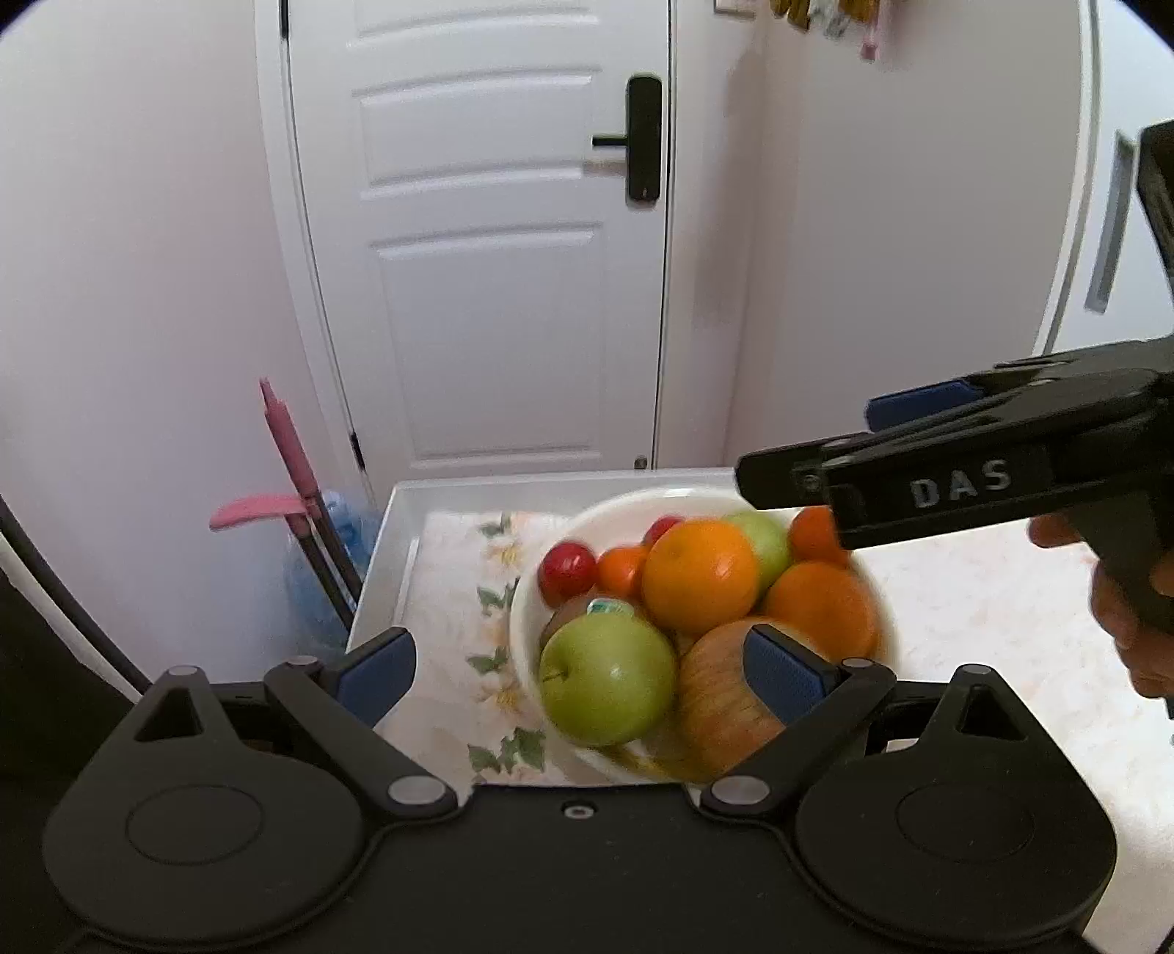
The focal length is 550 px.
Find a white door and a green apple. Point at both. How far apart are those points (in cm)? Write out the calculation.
White door: at (485, 243), depth: about 101.7 cm
Green apple: at (607, 679), depth: about 19.3 cm
Gap across the image: about 63.6 cm
Depth gap = 101.7 - 19.3 = 82.4 cm
Total distance = sqrt(gap across the image^2 + depth gap^2) = sqrt(63.6^2 + 82.4^2) = 104.1 cm
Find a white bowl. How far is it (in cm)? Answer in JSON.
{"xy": [885, 610], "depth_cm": 25.7}
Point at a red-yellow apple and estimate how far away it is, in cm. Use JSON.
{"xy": [723, 698], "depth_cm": 18.9}
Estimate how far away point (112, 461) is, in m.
0.502
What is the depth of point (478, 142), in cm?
88.0
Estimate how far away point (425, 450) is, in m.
1.333
